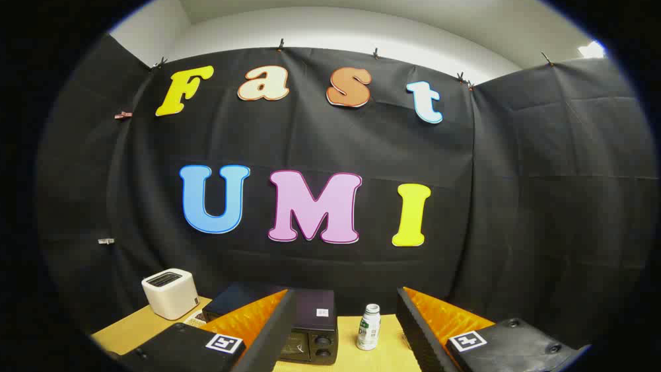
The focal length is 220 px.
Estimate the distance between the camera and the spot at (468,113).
95.8 centimetres
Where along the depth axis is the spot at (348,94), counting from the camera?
88.8 centimetres
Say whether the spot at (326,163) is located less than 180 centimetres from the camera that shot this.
Yep
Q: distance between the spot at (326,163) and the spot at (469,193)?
71.6 centimetres
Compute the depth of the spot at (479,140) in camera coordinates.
92.4 centimetres
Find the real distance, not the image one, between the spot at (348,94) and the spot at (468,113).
67.9 centimetres
